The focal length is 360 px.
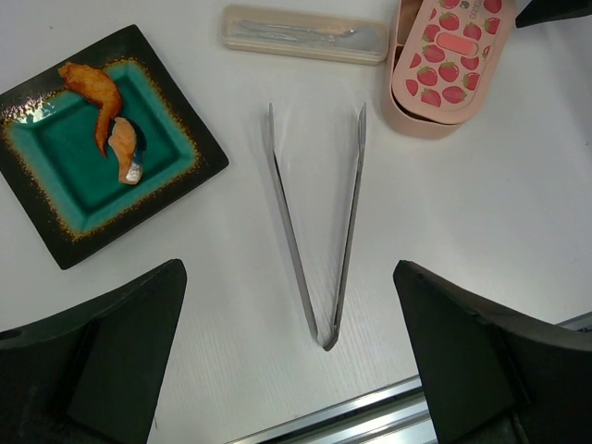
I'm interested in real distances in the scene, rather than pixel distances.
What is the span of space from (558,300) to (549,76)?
0.934 ft

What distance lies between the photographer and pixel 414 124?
15.66 inches

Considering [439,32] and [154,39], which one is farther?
[154,39]

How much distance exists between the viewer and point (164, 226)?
15.68 inches

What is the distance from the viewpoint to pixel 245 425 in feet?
1.20

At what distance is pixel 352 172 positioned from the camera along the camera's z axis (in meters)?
0.42

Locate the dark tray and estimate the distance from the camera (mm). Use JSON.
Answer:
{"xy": [65, 252], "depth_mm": 367}

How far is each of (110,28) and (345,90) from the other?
0.30 m

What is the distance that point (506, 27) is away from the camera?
400 mm

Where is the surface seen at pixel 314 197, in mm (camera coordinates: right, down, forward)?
(19, -32, 413)

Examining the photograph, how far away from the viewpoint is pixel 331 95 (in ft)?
1.44

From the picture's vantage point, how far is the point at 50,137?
0.40m

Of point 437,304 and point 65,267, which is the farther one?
point 65,267

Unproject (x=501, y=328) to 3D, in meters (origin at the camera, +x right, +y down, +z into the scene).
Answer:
(0.046, 0.023, 0.080)

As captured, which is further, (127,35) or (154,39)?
(154,39)

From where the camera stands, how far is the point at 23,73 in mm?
422

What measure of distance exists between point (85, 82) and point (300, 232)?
28.6 cm

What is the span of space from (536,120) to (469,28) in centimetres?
14.7
